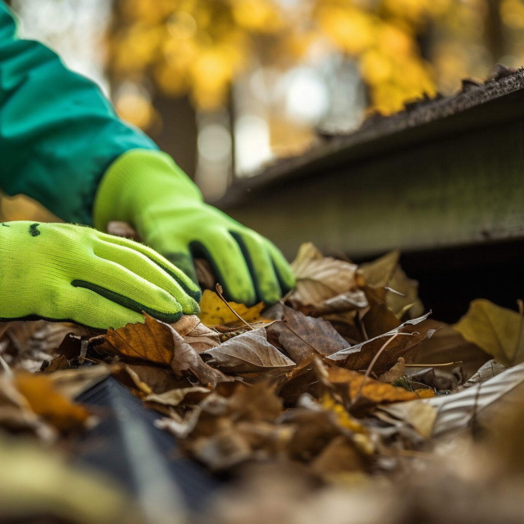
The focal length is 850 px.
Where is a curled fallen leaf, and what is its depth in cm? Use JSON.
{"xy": [379, 344], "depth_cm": 52.6}
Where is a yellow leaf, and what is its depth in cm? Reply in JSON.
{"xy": [500, 332], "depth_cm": 60.6}
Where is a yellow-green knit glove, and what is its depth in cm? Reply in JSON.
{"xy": [35, 273], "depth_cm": 58.5}
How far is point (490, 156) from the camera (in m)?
0.73
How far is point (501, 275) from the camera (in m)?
0.82
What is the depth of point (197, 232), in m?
0.73
